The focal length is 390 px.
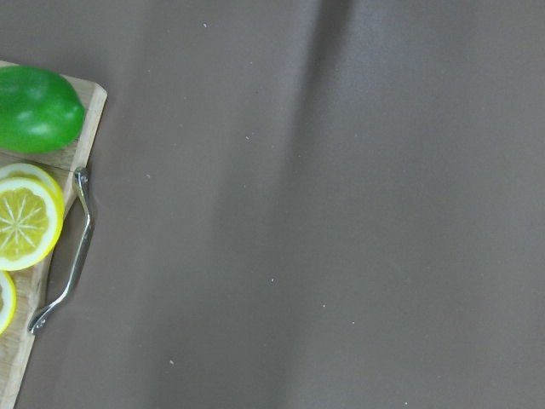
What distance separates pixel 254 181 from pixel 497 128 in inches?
6.80

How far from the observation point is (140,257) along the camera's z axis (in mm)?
275

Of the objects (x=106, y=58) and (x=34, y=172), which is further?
(x=106, y=58)

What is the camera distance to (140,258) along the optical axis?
0.275 m

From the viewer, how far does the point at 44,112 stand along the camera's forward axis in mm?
232

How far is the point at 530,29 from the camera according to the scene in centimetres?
27.8

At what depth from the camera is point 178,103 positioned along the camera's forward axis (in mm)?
285

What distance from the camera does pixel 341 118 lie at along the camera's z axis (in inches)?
10.96

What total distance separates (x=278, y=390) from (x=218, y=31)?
256mm

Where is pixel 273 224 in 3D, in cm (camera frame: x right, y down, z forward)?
(0.0, 1.5, 27.3)

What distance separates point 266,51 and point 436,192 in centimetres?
15.6

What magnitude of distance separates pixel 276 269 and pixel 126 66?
185 millimetres

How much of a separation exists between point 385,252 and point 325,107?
109 mm

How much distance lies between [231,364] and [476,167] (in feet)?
0.702

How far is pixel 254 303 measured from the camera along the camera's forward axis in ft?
0.879

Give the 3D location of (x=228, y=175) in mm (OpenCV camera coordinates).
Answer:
(-32, -19, 278)

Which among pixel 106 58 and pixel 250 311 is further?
pixel 106 58

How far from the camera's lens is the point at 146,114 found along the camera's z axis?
0.286 meters

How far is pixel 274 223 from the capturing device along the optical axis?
0.273 meters

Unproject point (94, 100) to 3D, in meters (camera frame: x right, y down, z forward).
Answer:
(-0.125, -0.072, 0.275)

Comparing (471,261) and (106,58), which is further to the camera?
(106,58)
